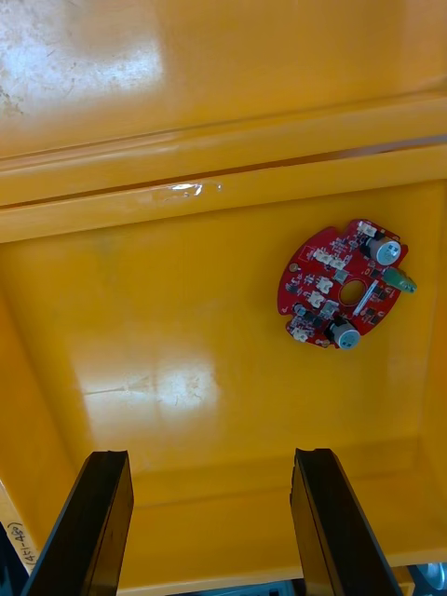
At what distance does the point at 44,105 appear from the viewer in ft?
0.67

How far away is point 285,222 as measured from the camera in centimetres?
23.4

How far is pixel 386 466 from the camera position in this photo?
32.3cm

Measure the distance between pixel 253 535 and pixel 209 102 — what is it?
0.33m

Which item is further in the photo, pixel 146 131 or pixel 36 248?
pixel 36 248

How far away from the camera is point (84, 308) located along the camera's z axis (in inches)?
9.93

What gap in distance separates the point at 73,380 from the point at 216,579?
19.0cm

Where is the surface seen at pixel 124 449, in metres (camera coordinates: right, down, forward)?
(-0.075, 0.134, 0.304)

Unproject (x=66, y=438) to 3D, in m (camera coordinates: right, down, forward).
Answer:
(-0.121, 0.122, 0.297)

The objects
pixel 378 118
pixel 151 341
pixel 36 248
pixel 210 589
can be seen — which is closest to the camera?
pixel 378 118

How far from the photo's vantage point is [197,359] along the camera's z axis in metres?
0.27

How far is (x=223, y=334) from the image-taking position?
0.869 ft

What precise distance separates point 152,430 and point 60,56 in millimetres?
264

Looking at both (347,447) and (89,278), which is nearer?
(89,278)

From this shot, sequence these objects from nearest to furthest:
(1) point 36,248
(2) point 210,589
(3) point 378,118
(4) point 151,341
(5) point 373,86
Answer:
(3) point 378,118
(5) point 373,86
(1) point 36,248
(4) point 151,341
(2) point 210,589

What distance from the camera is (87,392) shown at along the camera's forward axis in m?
0.28

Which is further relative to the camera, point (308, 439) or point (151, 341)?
point (308, 439)

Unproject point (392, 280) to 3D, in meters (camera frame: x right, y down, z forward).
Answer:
(0.117, -0.005, 0.240)

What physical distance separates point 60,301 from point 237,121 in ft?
0.53

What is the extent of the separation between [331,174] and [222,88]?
88 mm

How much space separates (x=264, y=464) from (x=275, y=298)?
0.16 meters

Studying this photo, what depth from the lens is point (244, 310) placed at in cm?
25.8

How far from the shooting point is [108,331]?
0.26 meters
